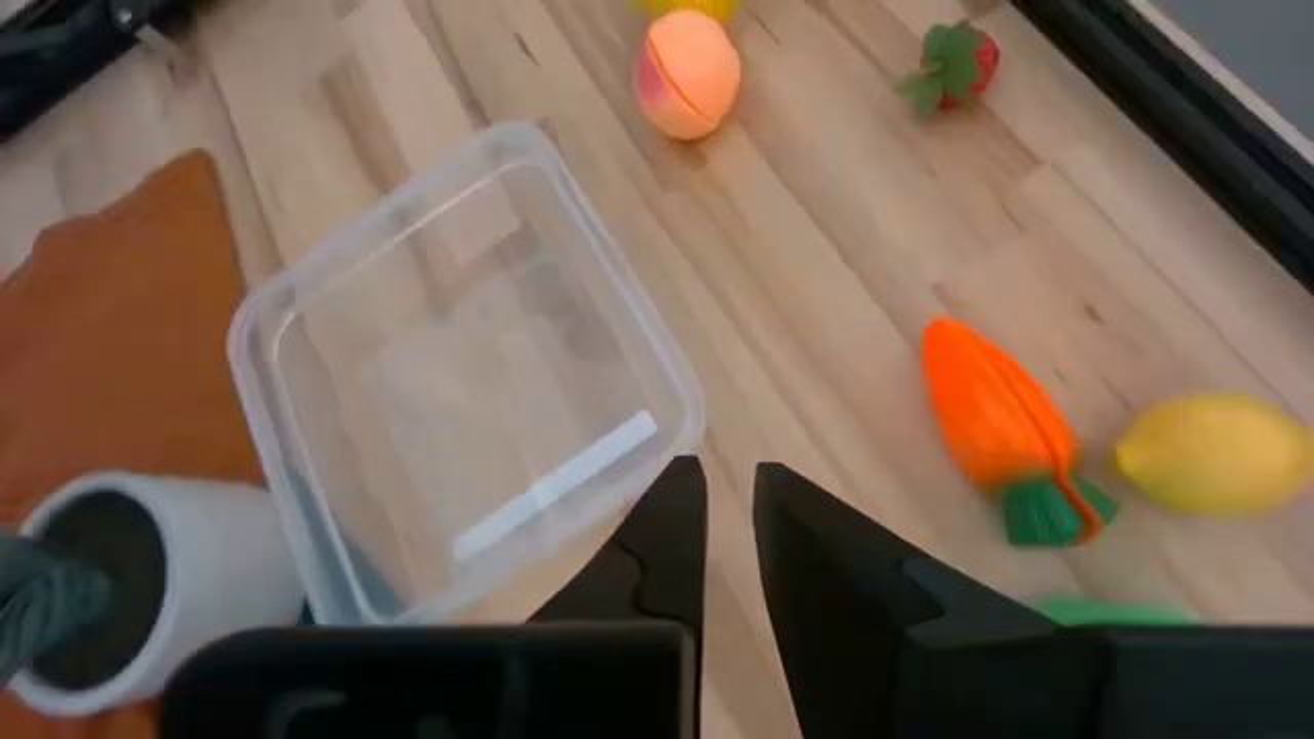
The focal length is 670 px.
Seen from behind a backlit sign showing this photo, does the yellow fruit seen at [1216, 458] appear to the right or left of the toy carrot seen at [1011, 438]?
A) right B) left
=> B) left
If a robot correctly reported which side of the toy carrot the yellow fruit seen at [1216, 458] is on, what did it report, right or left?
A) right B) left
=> A) right
